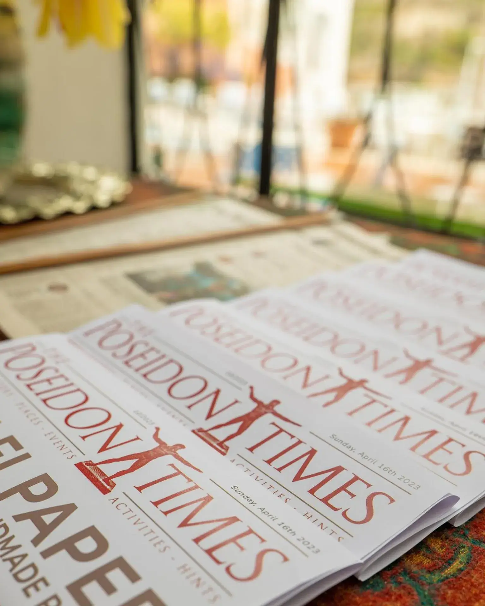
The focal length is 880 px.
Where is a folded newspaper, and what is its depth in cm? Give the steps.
Pixel: (276, 436)
Opposite edges: (98, 321), (428, 530)
Apparent size = sqrt((428 - 98)**2 + (530 - 321)**2) = 391 px
Actual size ~ 18.5 cm
Depth = focal length * actual size / apparent size = 880 * 18.5 / 391 = 41.6 cm
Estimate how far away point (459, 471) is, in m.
0.41
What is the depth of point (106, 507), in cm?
37.0
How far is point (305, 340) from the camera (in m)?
0.53
